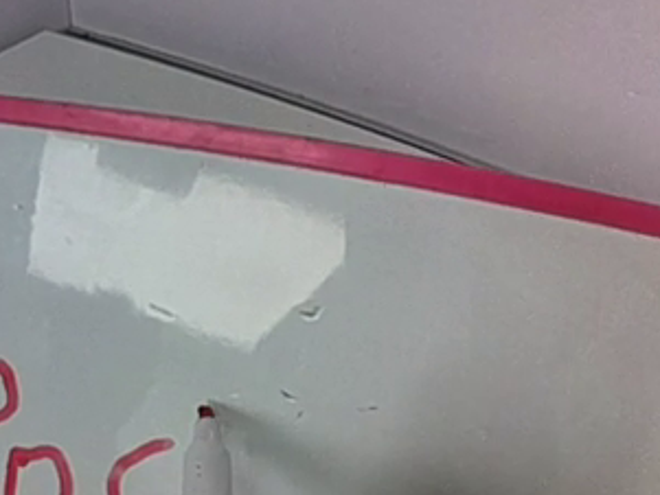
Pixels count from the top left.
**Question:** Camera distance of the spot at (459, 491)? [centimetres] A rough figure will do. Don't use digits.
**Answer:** Fourteen centimetres

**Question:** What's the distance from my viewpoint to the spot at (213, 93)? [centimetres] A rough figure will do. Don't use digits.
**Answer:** Seventy centimetres

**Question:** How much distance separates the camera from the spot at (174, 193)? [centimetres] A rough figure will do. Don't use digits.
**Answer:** Fourteen centimetres

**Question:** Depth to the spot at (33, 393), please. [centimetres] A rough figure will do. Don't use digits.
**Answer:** Fifteen centimetres

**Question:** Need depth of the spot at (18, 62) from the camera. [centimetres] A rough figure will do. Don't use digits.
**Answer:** Seventy-four centimetres

